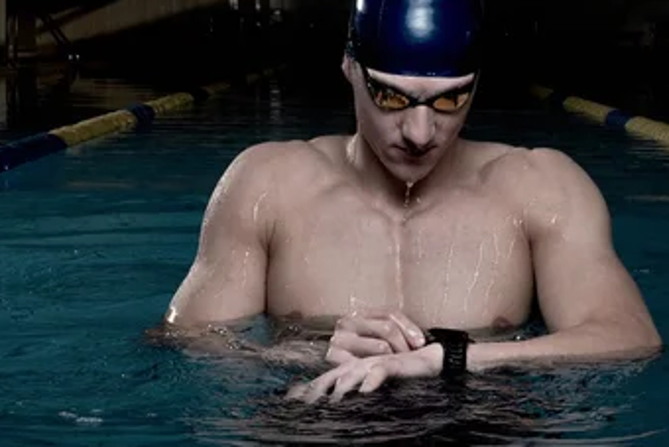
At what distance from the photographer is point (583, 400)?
2.93 m

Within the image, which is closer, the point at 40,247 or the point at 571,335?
the point at 571,335

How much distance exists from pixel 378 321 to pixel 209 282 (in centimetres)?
51

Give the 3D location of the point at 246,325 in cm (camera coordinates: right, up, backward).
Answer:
(-18, -20, -315)

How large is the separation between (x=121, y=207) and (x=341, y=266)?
4109mm

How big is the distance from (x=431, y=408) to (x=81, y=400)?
0.82m

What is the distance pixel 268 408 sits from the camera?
2.85 m

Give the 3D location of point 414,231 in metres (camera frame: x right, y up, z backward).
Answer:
(0.16, -0.02, -3.19)

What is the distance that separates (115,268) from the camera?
17.8 ft

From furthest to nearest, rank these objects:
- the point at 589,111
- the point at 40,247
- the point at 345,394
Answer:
the point at 589,111 → the point at 40,247 → the point at 345,394

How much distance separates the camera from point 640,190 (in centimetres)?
810

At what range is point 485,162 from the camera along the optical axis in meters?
3.26

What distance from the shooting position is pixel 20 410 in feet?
10.2

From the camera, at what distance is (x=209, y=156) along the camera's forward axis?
32.3 ft

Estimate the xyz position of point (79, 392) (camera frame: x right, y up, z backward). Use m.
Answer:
(-0.53, -0.35, -3.29)

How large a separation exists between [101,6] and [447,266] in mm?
30271

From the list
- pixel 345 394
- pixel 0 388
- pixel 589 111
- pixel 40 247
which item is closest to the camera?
pixel 345 394

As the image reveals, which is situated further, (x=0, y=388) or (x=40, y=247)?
(x=40, y=247)

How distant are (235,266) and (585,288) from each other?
0.70 metres

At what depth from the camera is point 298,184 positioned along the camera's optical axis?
323cm

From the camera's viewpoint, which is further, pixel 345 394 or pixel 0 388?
pixel 0 388

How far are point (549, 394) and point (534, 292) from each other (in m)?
0.39

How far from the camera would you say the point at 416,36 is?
112 inches
